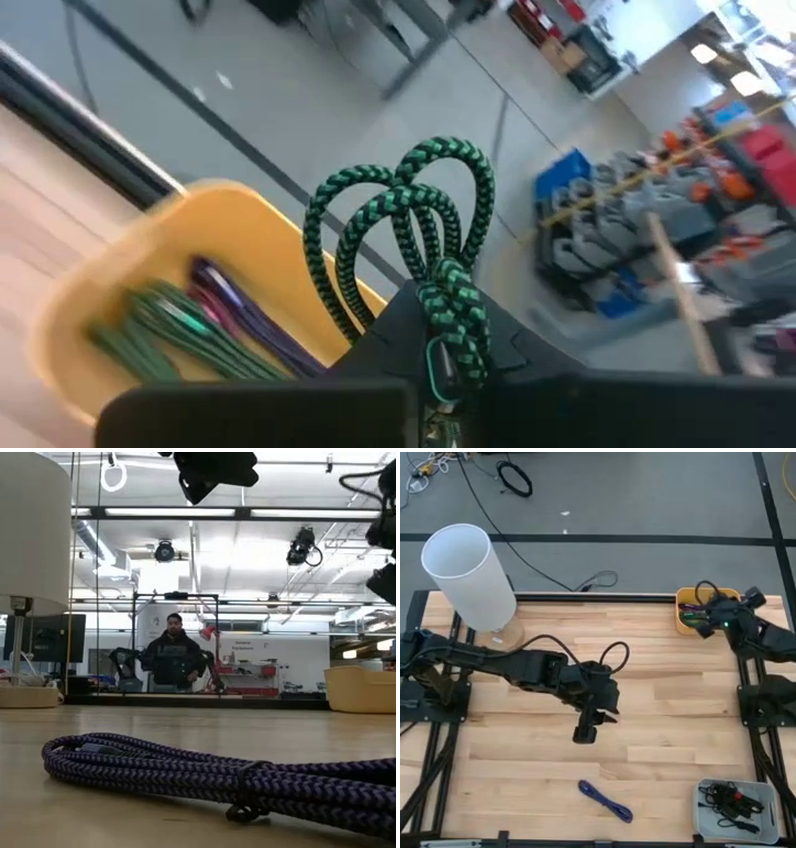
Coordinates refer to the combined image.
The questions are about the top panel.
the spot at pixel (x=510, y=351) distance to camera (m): 0.07
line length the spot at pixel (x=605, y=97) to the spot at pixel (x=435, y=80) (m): 3.09
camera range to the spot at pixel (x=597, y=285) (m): 2.60
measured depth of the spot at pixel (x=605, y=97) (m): 5.17
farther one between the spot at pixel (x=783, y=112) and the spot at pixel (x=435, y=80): spot at pixel (x=435, y=80)
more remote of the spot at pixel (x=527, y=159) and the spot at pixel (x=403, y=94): spot at pixel (x=527, y=159)
